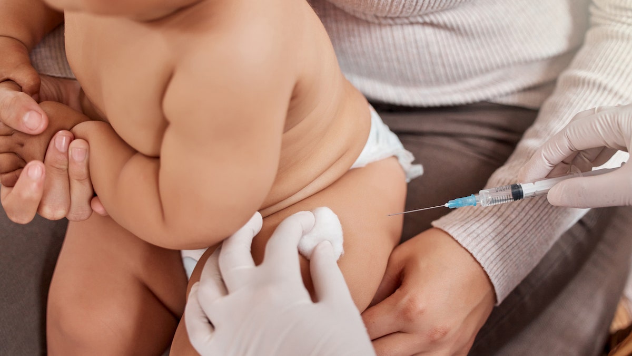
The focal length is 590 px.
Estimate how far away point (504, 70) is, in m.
0.448
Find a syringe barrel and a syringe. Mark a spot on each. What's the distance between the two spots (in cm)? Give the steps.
Syringe barrel: pixel (500, 195), depth ≈ 36.3 cm
Syringe: pixel (510, 192), depth ≈ 35.9 cm
Offset in the image plane ≈ 0.5 cm
Depth offset = 36.3 - 35.9 = 0.4 cm
Straight-line distance = √(offset in the image plane² + depth offset²) = √(0.5² + 0.4²) = 0.6 cm
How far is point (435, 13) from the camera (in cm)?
41.0
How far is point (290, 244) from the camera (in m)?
0.308
